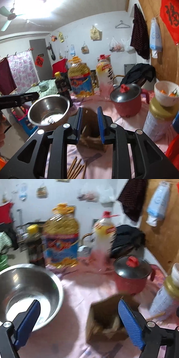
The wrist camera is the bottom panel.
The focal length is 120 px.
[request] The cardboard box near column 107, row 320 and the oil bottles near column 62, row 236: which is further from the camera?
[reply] the oil bottles
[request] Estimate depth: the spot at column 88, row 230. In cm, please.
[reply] roughly 254.5cm
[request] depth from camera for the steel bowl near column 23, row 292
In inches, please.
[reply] roughly 16.2in
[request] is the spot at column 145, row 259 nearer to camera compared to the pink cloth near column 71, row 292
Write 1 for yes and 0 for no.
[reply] 0
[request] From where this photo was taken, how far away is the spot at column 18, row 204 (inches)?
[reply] roughly 75.8in
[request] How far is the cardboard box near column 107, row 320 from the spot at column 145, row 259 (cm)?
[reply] roughly 93.5cm
